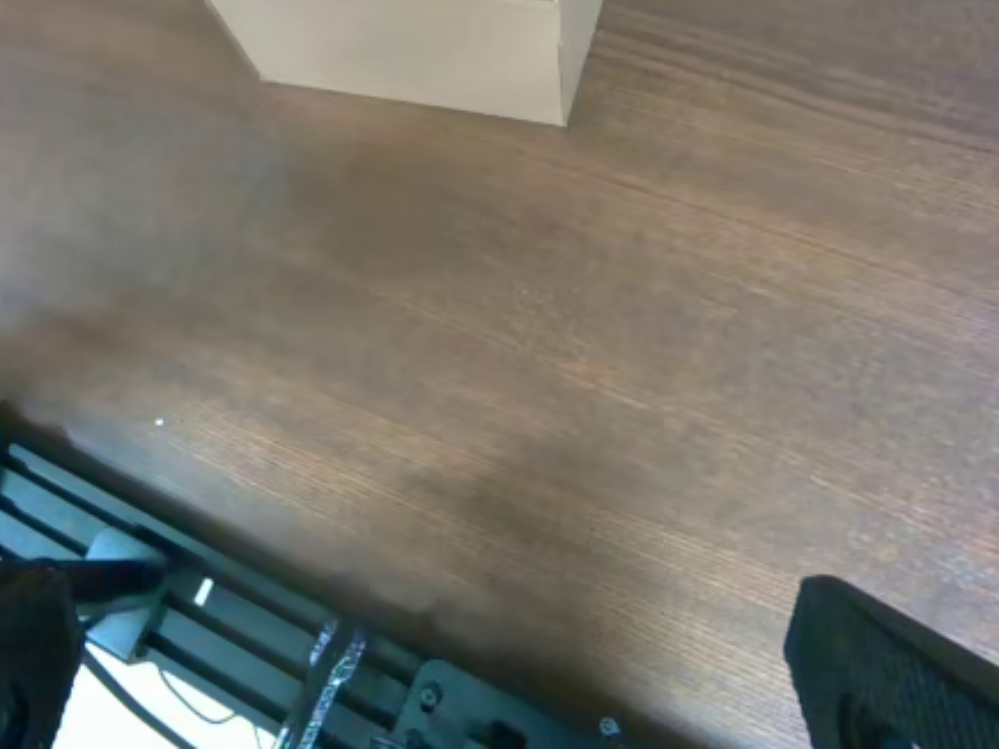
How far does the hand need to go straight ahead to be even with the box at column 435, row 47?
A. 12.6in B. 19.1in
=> A
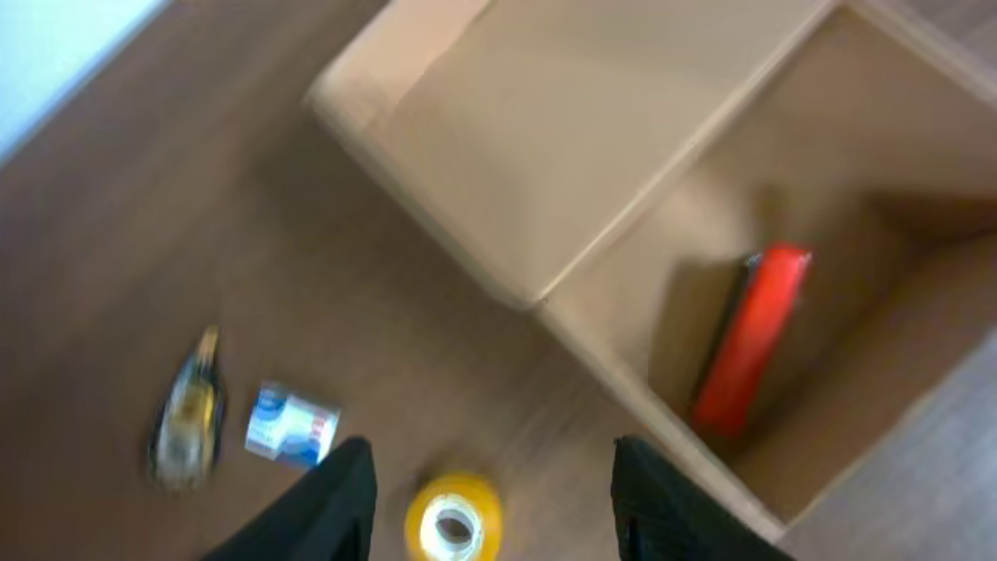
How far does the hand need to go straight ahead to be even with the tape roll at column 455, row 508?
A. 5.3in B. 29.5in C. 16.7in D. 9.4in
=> A
